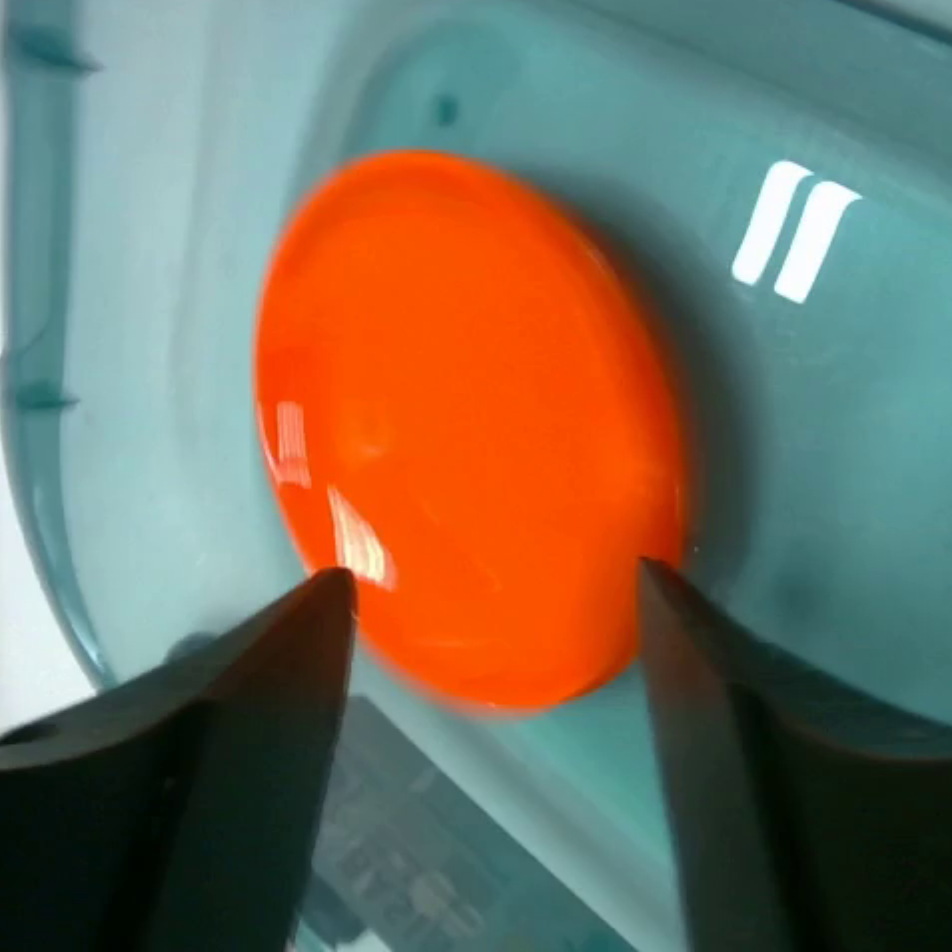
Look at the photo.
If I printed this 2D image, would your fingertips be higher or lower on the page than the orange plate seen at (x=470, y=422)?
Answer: lower
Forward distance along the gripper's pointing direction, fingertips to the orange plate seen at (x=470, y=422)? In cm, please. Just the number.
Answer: 5.7
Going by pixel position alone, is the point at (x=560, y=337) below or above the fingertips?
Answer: above
